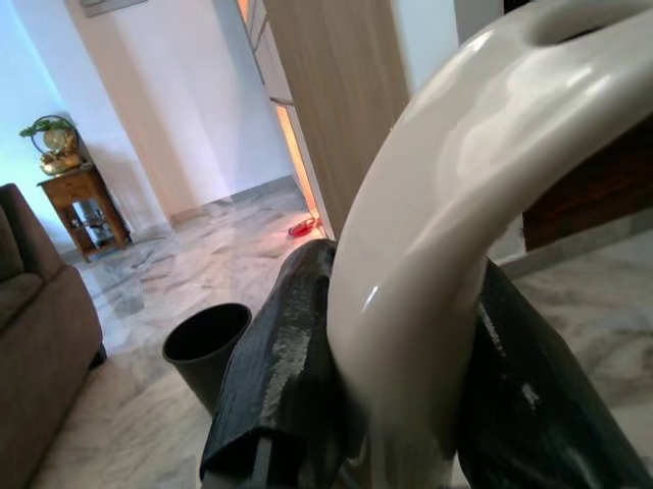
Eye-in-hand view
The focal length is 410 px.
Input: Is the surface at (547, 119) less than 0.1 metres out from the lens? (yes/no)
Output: Yes
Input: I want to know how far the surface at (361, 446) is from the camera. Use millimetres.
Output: 65 millimetres
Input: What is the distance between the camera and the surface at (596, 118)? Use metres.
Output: 0.059 metres
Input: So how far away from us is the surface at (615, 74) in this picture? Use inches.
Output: 2.2 inches
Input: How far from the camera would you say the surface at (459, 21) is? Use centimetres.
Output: 101.4 centimetres
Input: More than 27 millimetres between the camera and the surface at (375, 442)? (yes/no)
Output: Yes
